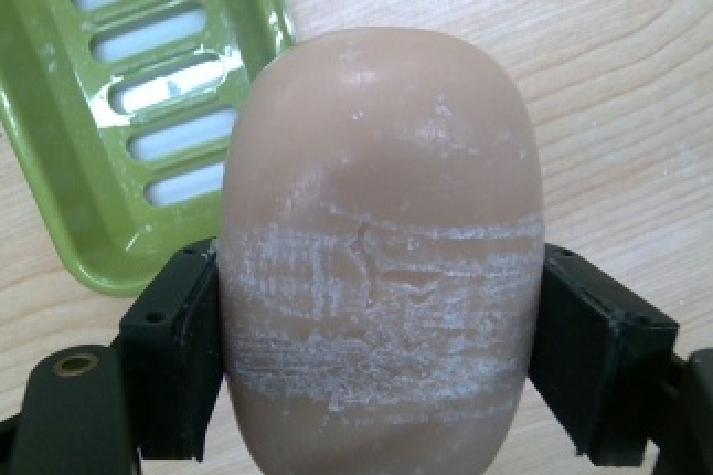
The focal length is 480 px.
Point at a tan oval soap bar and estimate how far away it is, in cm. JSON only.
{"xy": [382, 237], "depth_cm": 6.3}
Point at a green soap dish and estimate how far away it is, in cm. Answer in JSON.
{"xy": [118, 76], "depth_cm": 16.8}
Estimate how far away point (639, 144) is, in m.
0.179
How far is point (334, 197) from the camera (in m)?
0.062
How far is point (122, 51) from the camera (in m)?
0.166
